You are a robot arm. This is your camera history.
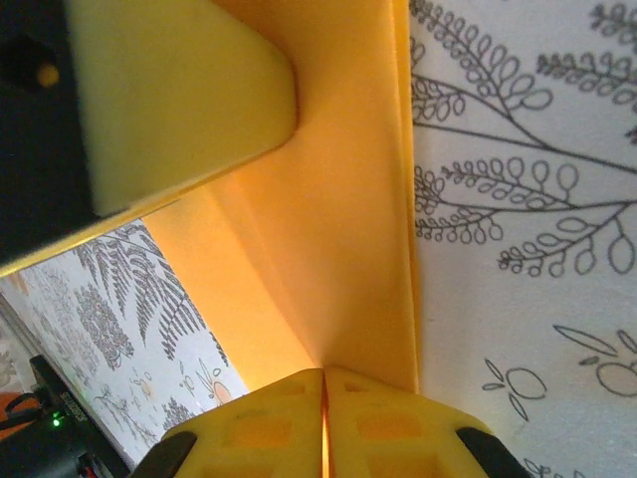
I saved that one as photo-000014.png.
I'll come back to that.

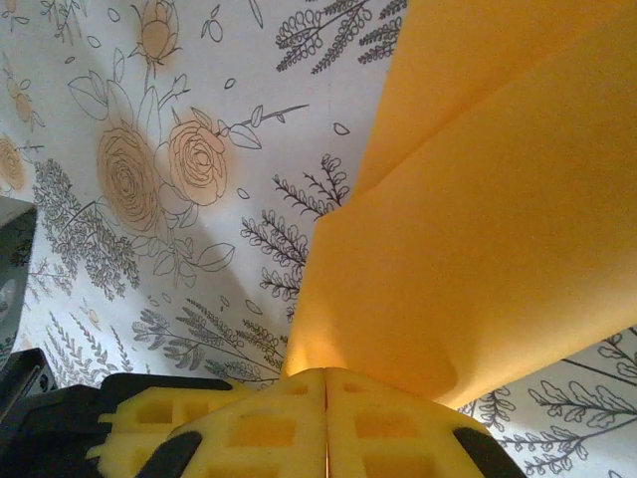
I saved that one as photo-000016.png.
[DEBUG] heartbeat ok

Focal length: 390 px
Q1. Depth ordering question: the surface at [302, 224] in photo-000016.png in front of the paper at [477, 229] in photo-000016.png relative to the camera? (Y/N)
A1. N

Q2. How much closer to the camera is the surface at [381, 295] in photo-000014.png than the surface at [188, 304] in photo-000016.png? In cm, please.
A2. 7.1 centimetres

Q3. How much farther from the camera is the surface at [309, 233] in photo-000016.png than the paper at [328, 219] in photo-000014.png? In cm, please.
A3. 2.8 centimetres

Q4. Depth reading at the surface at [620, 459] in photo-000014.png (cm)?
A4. 5.6 centimetres

